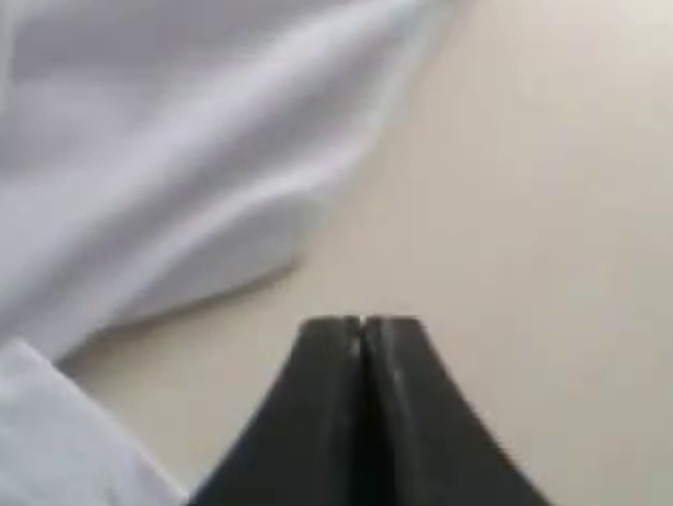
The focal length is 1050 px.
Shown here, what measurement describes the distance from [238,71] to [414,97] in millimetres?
45

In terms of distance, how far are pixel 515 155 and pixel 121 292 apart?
0.100 meters

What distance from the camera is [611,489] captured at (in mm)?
233

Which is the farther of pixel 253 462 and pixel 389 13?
pixel 389 13

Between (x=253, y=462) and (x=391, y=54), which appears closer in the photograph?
(x=253, y=462)

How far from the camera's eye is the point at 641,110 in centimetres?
26.7

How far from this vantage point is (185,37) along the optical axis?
248mm

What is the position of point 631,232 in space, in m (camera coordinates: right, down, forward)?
(0.071, -0.005, 0.255)

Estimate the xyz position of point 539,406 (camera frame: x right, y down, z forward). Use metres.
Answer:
(0.044, 0.033, 0.237)

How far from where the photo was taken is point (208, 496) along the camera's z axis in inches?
3.29

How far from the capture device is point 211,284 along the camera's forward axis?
23.8 centimetres

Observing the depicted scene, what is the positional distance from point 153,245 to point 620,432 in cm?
11.0

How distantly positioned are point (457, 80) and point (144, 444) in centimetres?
11.4

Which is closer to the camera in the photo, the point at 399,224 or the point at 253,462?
the point at 253,462

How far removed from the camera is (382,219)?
0.814ft

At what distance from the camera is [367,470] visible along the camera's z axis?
0.101m

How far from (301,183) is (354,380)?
14.9 centimetres

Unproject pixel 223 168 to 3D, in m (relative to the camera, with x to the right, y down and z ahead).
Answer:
(-0.025, -0.019, 0.239)

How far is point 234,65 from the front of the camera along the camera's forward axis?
0.248 metres

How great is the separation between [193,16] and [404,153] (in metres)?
0.060

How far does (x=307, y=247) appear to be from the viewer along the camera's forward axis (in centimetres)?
24.4
